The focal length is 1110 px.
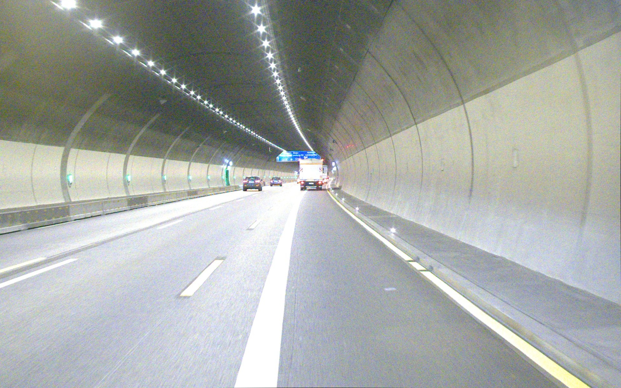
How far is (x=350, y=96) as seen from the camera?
55.4m

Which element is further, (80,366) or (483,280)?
(483,280)

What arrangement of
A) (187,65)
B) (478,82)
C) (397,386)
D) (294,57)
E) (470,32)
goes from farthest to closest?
(187,65), (294,57), (478,82), (470,32), (397,386)

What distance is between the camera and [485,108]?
2280 centimetres

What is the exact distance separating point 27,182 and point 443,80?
95.6ft

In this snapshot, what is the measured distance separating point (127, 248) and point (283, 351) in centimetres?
1371

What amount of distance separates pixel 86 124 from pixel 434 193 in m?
32.2

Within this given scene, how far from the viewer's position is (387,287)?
599 inches

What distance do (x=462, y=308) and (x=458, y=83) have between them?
507 inches

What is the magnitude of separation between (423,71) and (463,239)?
6851 millimetres

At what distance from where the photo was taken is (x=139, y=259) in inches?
791

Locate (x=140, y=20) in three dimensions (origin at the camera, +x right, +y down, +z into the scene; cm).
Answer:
(-694, -698, 4588)

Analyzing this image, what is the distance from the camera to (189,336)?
1059cm

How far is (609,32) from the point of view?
1289cm

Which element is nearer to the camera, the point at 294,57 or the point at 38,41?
the point at 38,41

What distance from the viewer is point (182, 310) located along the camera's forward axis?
1248cm

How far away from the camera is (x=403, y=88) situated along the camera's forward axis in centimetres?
3501

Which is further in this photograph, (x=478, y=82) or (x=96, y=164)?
(x=96, y=164)

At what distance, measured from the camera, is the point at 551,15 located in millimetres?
15030

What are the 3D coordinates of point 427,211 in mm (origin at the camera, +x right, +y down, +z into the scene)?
(3566, 630, 33175)

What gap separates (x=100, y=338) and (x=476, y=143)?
614 inches

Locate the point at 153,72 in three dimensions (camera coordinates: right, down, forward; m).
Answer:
(-8.58, -6.48, 61.53)

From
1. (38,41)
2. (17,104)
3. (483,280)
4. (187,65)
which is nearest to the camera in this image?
(483,280)
